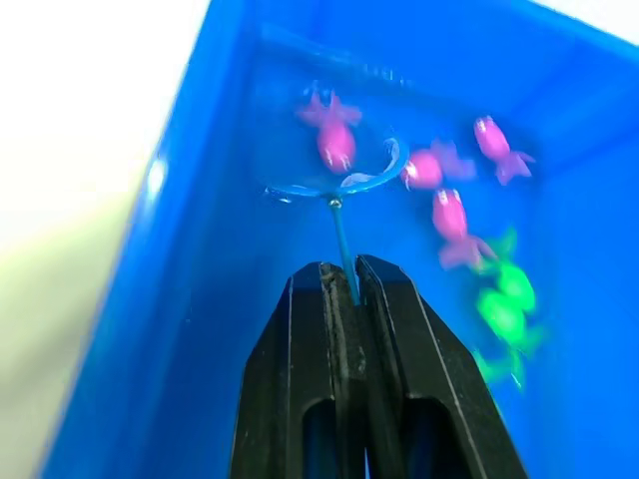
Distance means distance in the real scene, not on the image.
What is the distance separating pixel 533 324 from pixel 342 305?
0.512ft

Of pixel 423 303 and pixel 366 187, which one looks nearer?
pixel 423 303

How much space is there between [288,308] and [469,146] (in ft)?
0.584

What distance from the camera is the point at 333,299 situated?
75 millimetres

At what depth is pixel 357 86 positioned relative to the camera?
0.659ft

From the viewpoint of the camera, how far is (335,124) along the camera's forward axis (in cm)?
18.8

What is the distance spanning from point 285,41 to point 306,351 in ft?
0.561

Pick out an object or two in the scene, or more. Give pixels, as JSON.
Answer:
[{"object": "net", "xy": [334, 191]}]

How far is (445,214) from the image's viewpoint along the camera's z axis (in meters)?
0.184

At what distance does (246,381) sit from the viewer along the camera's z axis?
0.060 metres

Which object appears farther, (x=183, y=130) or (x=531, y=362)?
(x=531, y=362)

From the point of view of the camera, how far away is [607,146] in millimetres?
184

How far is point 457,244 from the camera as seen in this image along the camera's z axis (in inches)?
7.33

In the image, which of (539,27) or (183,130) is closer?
(183,130)

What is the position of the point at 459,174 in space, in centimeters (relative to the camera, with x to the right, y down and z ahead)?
(7.3, -3.2, 20.4)

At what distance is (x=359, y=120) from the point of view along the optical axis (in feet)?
0.641

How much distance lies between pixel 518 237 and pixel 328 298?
0.544ft

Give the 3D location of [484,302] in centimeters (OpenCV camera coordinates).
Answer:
(7.6, 3.1, 17.9)
